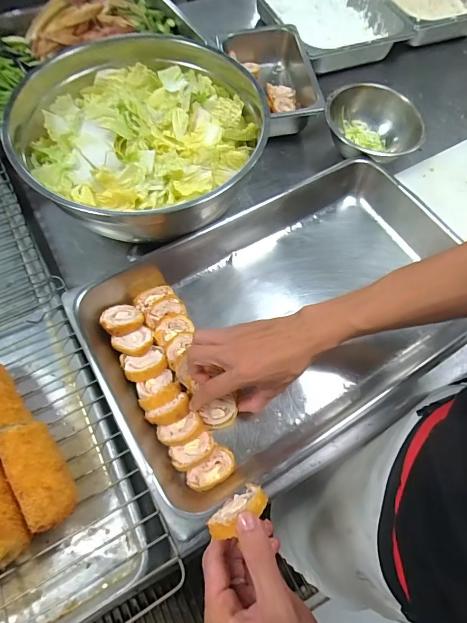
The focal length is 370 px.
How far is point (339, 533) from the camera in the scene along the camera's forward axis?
428 mm

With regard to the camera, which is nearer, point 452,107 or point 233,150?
point 233,150

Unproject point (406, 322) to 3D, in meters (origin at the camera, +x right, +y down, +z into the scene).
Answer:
(0.181, 0.011, 0.384)

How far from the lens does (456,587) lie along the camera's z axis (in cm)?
24.0

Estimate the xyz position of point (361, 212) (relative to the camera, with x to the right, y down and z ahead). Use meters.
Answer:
(0.217, -0.167, 0.620)

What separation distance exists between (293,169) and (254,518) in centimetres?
59.6

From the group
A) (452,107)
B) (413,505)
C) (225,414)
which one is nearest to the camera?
(413,505)

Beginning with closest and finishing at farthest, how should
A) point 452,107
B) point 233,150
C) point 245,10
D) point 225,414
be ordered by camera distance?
point 225,414 < point 233,150 < point 452,107 < point 245,10

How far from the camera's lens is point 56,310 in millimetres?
501

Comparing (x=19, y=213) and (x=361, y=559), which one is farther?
(x=19, y=213)

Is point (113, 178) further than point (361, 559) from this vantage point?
Yes

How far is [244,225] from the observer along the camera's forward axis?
21.72 inches

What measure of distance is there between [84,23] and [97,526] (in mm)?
837

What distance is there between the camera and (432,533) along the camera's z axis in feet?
0.875

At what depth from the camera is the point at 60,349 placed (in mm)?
483

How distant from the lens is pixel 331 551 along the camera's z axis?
0.441 metres

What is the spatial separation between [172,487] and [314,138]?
0.642 metres

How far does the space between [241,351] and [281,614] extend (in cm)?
22.1

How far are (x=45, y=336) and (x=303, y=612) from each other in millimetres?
422

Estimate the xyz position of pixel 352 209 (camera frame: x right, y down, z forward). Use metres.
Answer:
(0.202, -0.173, 0.622)

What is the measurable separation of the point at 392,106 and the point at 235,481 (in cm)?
67.0

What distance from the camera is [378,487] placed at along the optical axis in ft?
1.311

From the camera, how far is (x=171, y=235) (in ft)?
1.678
